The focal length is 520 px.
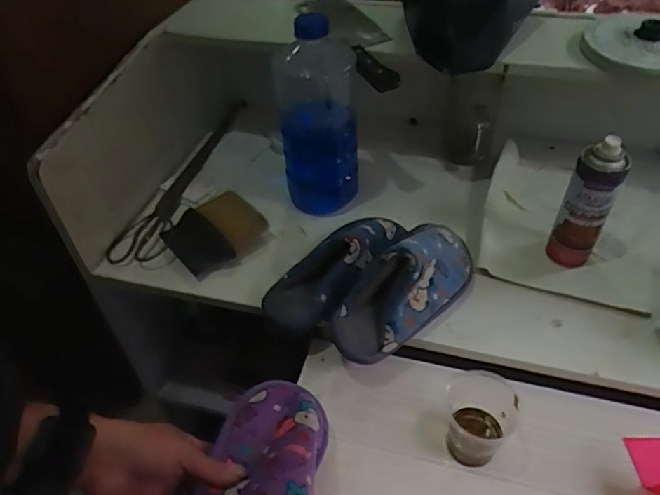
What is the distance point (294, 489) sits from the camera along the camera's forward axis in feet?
1.256

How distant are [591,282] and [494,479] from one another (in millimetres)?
272

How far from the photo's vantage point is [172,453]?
15.50 inches

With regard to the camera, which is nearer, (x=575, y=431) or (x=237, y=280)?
(x=575, y=431)

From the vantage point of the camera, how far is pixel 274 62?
0.644 metres

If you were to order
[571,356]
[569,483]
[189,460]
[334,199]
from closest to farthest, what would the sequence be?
[189,460], [569,483], [571,356], [334,199]

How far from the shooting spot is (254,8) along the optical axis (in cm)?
81.5

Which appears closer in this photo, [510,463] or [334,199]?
[510,463]

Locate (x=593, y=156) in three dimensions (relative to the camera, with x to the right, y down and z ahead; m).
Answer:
(0.285, -0.099, 0.560)

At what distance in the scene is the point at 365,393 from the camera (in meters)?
0.573

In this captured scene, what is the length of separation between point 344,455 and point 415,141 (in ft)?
1.830

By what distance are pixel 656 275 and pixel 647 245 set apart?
0.051 meters

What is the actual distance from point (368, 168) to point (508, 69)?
25.0 cm

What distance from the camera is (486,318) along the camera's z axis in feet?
1.935

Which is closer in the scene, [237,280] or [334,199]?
[237,280]

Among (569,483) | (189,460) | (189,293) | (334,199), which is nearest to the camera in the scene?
(189,460)

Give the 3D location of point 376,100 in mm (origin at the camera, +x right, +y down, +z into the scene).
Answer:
(76, -240, 846)

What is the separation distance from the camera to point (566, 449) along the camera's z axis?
1.694ft

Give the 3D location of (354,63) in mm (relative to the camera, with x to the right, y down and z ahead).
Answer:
(30, -222, 624)

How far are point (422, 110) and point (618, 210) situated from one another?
34.4cm

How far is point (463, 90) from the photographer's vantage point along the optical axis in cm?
75.0

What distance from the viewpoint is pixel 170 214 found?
74.6 centimetres

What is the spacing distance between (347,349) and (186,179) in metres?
0.418
